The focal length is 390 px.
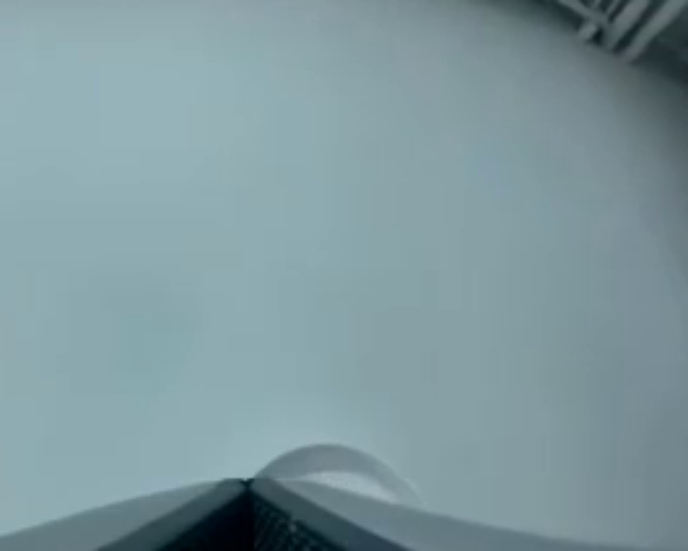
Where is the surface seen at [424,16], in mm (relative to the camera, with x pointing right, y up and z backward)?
(293, 821, -1165)

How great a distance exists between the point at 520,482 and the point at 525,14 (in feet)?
5.372

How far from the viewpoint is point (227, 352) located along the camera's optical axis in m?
0.585

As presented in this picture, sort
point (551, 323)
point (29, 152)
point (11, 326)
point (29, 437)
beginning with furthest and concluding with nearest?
point (551, 323) → point (29, 152) → point (11, 326) → point (29, 437)

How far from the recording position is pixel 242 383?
0.575m

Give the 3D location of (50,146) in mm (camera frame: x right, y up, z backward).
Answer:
(-577, 272, -622)

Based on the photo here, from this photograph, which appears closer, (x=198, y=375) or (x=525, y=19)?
(x=198, y=375)

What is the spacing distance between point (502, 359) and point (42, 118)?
106.0 cm

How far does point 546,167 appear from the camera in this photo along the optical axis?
1020 mm

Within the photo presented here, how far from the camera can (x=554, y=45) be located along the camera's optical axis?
1373 mm

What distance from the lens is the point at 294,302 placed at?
0.654 metres

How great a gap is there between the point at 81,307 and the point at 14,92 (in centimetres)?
59.6

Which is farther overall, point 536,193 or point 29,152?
point 536,193

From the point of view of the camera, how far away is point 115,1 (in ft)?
2.754

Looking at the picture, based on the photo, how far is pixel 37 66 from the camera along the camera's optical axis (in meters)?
0.687

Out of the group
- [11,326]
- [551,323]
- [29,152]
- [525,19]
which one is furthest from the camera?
[525,19]

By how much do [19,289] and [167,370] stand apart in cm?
30.1

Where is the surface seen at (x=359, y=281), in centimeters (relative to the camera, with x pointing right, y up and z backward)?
(2.8, -1.2, -70.6)

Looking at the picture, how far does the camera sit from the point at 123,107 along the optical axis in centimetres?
70.8

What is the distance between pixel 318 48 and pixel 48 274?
0.848 m

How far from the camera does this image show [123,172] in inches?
25.55

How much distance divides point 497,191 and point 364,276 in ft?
1.400

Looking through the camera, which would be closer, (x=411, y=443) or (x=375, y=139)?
(x=411, y=443)
